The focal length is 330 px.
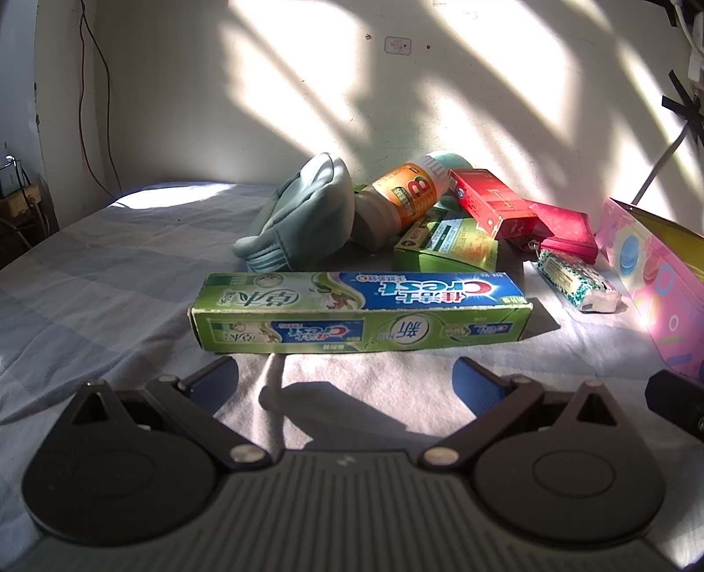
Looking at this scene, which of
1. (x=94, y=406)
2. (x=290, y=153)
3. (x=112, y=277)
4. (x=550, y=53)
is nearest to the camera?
(x=94, y=406)

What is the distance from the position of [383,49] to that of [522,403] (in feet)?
1.405

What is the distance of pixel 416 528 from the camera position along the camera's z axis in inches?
1.62

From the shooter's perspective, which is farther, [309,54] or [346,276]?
[309,54]

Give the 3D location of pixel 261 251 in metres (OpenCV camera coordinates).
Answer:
(-0.054, -0.021, 0.210)

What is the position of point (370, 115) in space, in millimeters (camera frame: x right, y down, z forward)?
(36, -224, 400)

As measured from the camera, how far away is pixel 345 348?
18.4cm

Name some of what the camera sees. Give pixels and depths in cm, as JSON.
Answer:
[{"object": "green box", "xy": [447, 240], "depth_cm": 25.6}, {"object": "tissue pack", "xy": [574, 282], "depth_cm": 21.9}, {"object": "orange-labelled bottle", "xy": [403, 194], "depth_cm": 27.5}, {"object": "toothpaste box", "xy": [359, 310], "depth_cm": 17.2}, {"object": "crimson pouch", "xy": [568, 231], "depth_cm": 28.9}, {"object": "cloth-covered table", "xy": [110, 282], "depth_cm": 24.0}]

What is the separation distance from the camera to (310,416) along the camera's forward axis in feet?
0.493

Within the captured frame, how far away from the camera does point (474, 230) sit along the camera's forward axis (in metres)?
0.284

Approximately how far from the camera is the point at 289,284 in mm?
188

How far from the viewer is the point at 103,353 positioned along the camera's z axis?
170 millimetres

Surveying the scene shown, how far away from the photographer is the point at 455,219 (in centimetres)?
30.3

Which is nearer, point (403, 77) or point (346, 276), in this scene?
point (346, 276)

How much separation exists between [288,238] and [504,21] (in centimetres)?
39.7

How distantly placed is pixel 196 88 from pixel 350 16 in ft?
0.860

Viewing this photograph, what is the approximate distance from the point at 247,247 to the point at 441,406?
0.509ft

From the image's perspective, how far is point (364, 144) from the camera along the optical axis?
0.424 m
